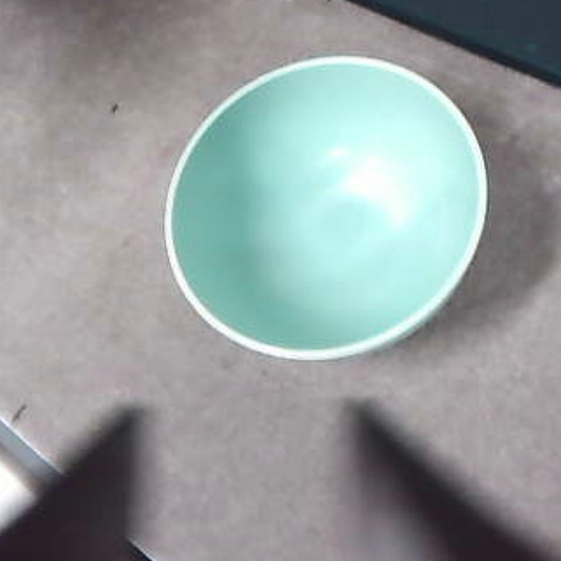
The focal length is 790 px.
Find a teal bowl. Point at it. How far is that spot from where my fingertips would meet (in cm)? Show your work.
Where the fingertips would meet: at (247, 426), depth ≈ 12.3 cm
Teal bowl: at (325, 208), depth ≈ 34.4 cm
Ahead = object depth - fingertip depth = 34.4 - 12.3 = 22.1 cm
Right of the fingertips ≈ 3.6 cm
Down from the fingertips ≈ -4.2 cm
Distance = √(ahead² + right² + down²) = √(22.1² + 3.6² + (-4.2)²) = 22.8 cm
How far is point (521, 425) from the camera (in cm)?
29.0
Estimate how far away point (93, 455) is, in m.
0.104
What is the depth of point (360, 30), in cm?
37.6
